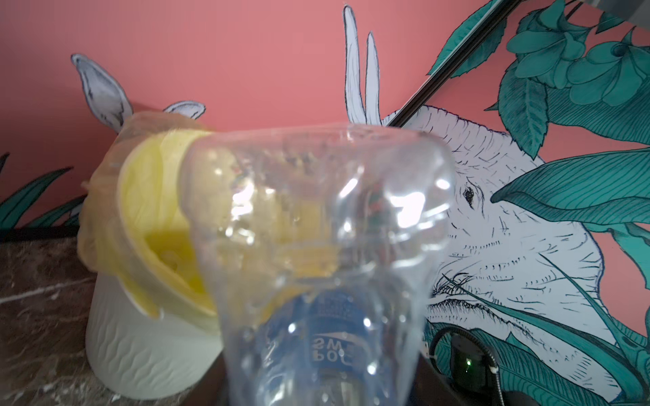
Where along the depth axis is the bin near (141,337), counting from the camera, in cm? 21.1 centimeters.
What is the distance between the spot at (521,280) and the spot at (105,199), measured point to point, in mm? Around 844 millimeters.
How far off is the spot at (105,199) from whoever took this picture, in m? Close to 0.177 meters.
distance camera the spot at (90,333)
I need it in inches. That's 11.3 inches.
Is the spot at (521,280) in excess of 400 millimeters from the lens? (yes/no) yes
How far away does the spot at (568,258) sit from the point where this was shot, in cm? Estimated at 54.9 centimeters.
